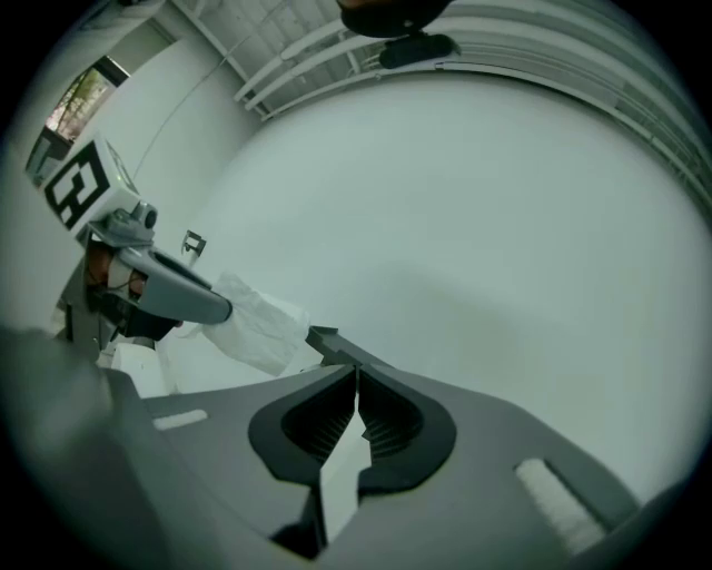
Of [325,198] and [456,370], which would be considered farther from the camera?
[325,198]

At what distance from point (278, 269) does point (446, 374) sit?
423 mm

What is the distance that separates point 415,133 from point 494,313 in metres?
0.546

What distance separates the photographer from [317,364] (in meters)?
0.292

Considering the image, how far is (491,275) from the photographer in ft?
0.768

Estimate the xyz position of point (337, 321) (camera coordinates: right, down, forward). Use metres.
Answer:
(-0.038, 0.072, 0.306)

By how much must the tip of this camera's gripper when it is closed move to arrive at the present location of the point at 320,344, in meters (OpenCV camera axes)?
(-0.040, 0.026, 0.099)

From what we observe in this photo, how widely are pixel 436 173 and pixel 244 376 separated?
0.686 m

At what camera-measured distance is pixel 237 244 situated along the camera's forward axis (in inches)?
21.61

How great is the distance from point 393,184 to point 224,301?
1.310ft

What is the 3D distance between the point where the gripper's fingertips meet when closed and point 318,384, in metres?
0.031

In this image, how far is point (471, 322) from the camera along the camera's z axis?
0.227m

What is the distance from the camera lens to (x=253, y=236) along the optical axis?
51.5 cm

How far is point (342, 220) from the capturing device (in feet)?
1.244

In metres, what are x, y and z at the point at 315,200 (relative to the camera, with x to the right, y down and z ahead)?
(-0.121, -0.233, 0.442)

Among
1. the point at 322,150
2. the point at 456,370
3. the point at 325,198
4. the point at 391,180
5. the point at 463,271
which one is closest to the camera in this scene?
the point at 456,370

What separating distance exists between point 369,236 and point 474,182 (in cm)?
26.5

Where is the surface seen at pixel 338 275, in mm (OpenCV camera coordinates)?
(-39, -14, 336)

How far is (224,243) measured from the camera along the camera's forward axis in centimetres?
61.1

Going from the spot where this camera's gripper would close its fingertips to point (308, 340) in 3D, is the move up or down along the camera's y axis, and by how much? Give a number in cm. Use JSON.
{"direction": "down", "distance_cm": 2.4}

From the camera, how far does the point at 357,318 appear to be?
0.965 feet

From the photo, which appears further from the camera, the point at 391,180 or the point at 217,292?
the point at 391,180

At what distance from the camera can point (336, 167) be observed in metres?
0.465

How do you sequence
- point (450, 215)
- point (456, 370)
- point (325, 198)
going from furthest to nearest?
point (325, 198) > point (450, 215) > point (456, 370)

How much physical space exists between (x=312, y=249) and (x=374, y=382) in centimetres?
34.7

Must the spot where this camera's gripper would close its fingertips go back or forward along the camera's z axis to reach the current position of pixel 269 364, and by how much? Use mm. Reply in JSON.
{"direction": "forward", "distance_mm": 33}

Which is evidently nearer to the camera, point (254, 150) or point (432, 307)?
point (432, 307)
